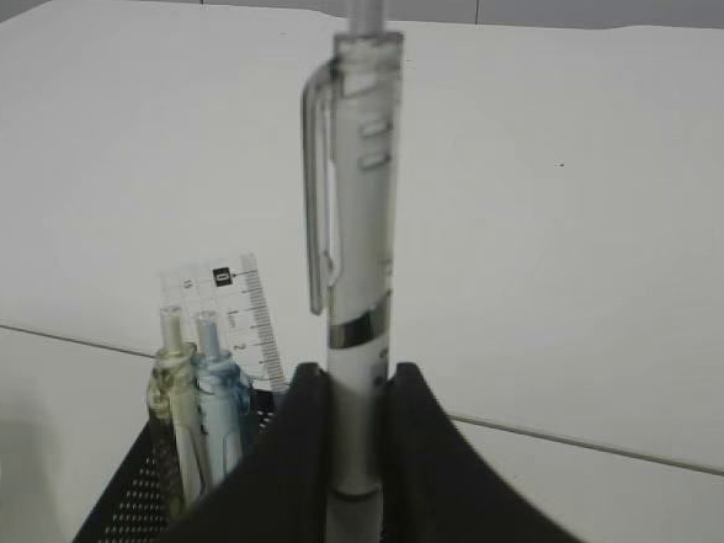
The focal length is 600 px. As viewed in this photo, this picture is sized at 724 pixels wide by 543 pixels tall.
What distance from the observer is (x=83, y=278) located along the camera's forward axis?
379 mm

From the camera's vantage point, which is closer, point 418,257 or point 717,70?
point 418,257

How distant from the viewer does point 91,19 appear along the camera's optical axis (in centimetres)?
81.0

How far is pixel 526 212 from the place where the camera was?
1.354 ft

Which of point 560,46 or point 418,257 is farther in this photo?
point 560,46

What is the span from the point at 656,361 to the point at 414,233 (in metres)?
0.162

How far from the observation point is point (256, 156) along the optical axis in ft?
1.610

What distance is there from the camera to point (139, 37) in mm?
739

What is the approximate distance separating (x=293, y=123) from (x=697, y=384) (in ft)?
1.235

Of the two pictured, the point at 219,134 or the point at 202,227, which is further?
the point at 219,134

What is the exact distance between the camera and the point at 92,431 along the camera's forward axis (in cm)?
29.1

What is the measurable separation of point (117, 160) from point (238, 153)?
0.324 ft

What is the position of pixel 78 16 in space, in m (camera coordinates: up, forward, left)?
(0.350, 0.824, 0.389)

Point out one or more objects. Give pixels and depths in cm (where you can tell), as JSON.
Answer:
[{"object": "clear ruler", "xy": [244, 315]}, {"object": "clear white pen", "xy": [360, 228]}, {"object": "holder", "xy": [117, 523], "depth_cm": 15.3}]

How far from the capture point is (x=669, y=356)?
30.9 centimetres

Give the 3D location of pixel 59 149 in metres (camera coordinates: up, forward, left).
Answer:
(0.104, 0.517, 0.258)

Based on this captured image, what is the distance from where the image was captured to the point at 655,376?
30.0 centimetres

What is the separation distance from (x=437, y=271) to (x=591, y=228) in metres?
0.110
